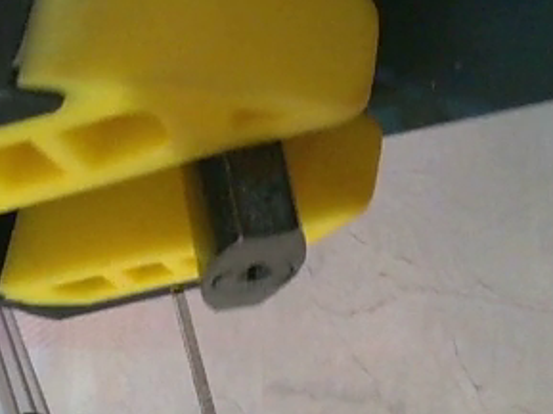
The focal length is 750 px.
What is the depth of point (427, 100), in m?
0.104
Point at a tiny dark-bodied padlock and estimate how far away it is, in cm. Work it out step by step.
Pixel: (251, 223)
Edges: (210, 228), (300, 223)
Span in pixels = √((300 − 210)² + (228 − 223)²) = 90 px
True span ≈ 1.1 cm
Distance from the camera = focal length × true span / span in pixels = 750 × 1.1 / 90 = 9.2 cm
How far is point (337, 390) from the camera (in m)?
0.246
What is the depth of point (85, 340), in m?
0.476
